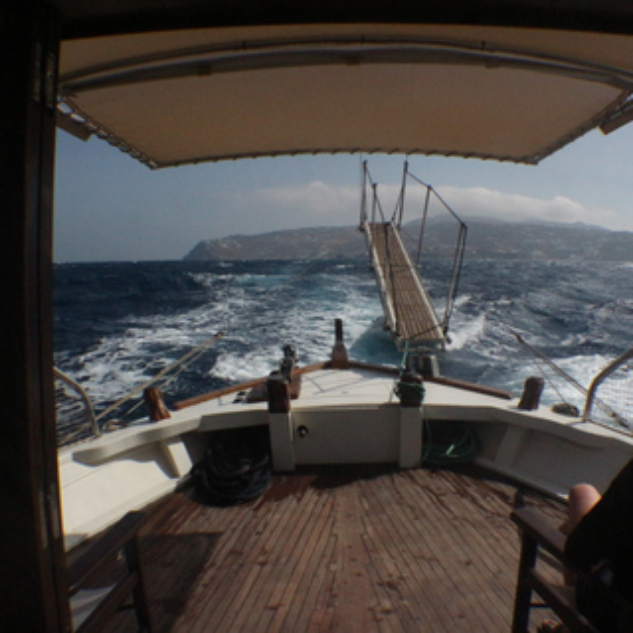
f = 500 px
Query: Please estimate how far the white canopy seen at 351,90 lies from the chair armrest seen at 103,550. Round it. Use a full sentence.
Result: Taking depth into account, the white canopy seen at 351,90 and the chair armrest seen at 103,550 are 2.2 m apart.
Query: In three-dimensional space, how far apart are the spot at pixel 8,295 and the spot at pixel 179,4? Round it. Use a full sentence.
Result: Measured in 3D, the distance from the spot at pixel 8,295 to the spot at pixel 179,4 is 0.9 m.
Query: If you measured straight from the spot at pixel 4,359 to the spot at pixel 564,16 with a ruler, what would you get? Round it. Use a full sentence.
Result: The straight-line distance between the spot at pixel 4,359 and the spot at pixel 564,16 is 1.7 m.
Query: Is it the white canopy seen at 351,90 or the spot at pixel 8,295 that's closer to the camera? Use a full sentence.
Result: Of the white canopy seen at 351,90 and the spot at pixel 8,295, the one in front from the camera's view is the spot at pixel 8,295.
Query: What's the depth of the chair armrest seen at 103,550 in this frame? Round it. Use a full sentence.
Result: The range from the camera to the chair armrest seen at 103,550 is 1.5 m.
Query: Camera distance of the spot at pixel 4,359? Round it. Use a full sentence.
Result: Measured from the camera, the spot at pixel 4,359 is 1.3 m away.
